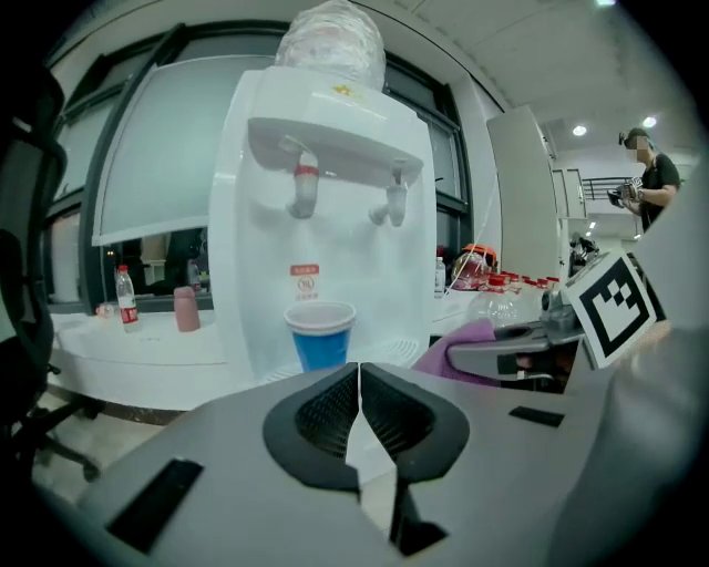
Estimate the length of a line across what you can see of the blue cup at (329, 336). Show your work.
Real size ≈ 5.3 cm
Edge pixels: (293, 336), (349, 336)
Size in the image = 349 - 293 = 56 px
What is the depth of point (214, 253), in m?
0.126
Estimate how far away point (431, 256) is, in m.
0.246
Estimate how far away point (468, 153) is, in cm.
107.9
